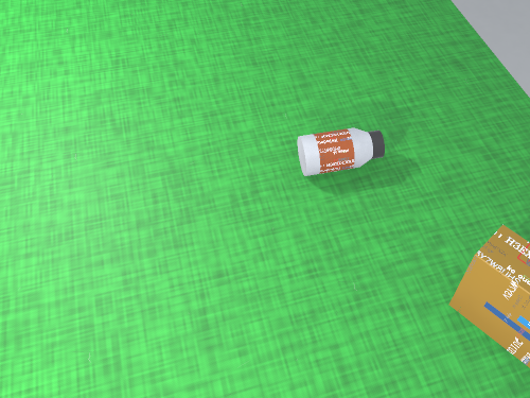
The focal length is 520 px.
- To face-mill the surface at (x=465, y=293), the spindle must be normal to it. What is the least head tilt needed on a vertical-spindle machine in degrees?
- 90 degrees
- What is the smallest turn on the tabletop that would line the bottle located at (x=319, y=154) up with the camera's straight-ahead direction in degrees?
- 83 degrees
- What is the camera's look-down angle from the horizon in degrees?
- 52 degrees
